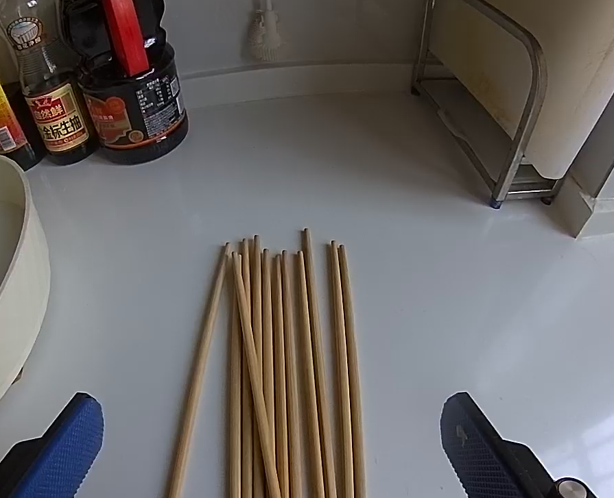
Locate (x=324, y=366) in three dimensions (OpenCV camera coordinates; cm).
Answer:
(1.2, 7.9, 27.6)

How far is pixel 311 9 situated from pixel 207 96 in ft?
0.52

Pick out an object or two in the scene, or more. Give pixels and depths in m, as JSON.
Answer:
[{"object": "white bench", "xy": [510, 372], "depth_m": 0.275}, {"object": "chopsticks", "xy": [280, 407], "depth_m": 0.253}]

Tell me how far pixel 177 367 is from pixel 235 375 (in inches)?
1.71

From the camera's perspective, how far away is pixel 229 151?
0.42 m

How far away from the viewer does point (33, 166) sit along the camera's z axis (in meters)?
0.42

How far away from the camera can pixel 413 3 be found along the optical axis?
0.43 meters

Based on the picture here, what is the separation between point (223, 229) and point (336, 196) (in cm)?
10.6

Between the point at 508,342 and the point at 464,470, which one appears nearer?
the point at 464,470

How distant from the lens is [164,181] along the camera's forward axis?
0.39 m

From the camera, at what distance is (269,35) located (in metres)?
0.42

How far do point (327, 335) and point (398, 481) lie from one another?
0.371 feet

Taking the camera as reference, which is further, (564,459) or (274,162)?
(274,162)

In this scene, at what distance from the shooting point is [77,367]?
26.8cm

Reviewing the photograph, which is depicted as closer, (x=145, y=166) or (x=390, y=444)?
(x=390, y=444)

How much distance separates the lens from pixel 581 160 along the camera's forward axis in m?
0.35

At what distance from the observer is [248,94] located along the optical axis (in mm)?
481

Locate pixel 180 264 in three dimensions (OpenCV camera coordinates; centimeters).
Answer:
(-10.2, 1.1, 33.0)
